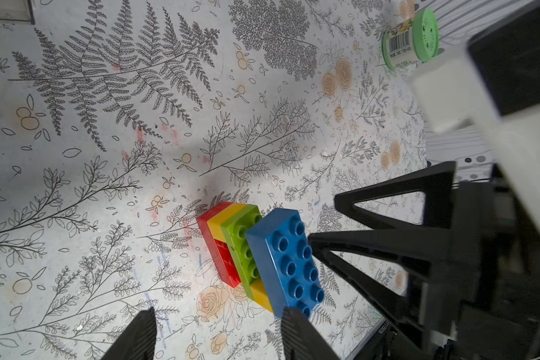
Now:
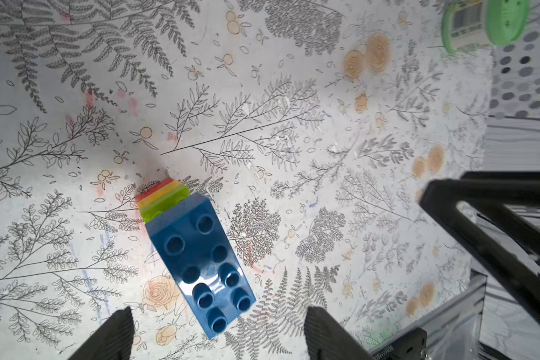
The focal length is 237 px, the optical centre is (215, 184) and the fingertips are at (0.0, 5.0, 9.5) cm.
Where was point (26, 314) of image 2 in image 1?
[99, 346]
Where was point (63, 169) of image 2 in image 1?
[122, 200]
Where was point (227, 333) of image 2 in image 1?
[267, 331]
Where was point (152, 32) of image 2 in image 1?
[184, 73]
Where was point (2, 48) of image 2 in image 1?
[66, 98]
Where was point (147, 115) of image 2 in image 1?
[186, 143]
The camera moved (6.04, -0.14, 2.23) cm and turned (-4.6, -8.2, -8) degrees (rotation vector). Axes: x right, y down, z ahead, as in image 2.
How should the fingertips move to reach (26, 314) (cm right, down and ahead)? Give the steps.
Same point in image 1: (99, 346)
Lens distortion: small
Corrected for the turn = (99, 346) rotated by (4.6, 8.2, 8) degrees = (125, 298)
Disparity in x = 125 - 26 = 99 px
Pixels from centre = 125 - 215 = -90 px
Depth = (focal length · move right - pixels from centre · move ahead) / disparity = (237 · 6.04 - (-90) · 2.23) / 99 = (1431.48 - (-200.7)) / 99 = 1632.18 / 99 = 16.5 cm
Right of the camera ≈ -13.2 cm
Down from the camera ≈ 8.5 cm
Offset = (right, down, depth) - fingertips = (-13.2, 8.5, 16.5) - (0.0, 5.0, 9.5) = (-13.2, 3.5, 7.0) cm
Would the fingertips close on that exact spot? no
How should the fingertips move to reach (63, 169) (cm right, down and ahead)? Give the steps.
Same point in image 1: (122, 200)
Lens distortion: small
Corrected for the turn = (122, 200) rotated by (4.6, 8.2, 8) degrees = (159, 170)
Disparity in x = 159 - 63 = 96 px
Pixels from centre = 159 - 215 = -56 px
Depth = (focal length · move right - pixels from centre · move ahead) / disparity = (237 · 6.04 - (-56) · 2.23) / 96 = (1431.48 - (-124.88)) / 96 = 1556.36 / 96 = 16.2 cm
Right of the camera = (x - centre x) · depth / focal length = (63 - 215) · 16.2 / 237 = -10.4 cm
Down from the camera = (y - centre y) · depth / focal length = (169 - 184) · 16.2 / 237 = -1.0 cm
Offset = (right, down, depth) - fingertips = (-10.4, -1.0, 16.2) - (0.0, 5.0, 9.5) = (-10.4, -6.0, 6.7) cm
Would the fingertips close on that exact spot? no
